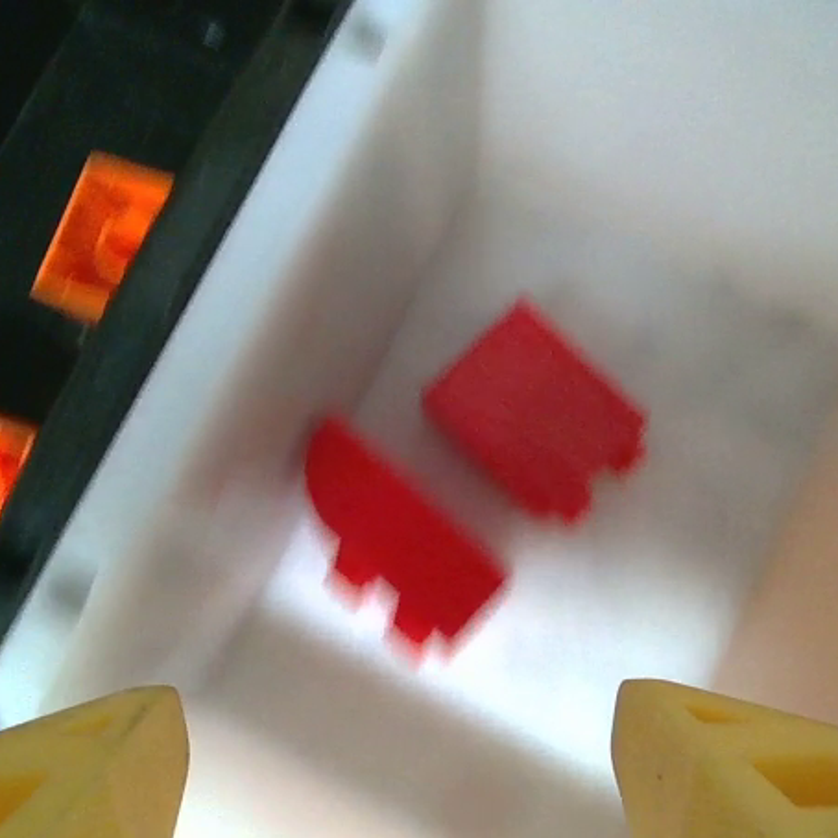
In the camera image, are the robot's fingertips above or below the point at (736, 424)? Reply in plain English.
In the camera image, the robot's fingertips are below the point at (736, 424).
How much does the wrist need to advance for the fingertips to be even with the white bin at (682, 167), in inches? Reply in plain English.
Depth-wise, along the approach, the white bin at (682, 167) lies in front of the fingers by 2.9 in.
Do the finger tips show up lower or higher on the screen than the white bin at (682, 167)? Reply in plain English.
In the picture, the finger tips appear lower than the white bin at (682, 167).
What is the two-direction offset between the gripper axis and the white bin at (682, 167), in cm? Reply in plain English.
The alignment correction needed for the white bin at (682, 167) in the gripper frame is 5.4 cm right and 6.2 cm up.
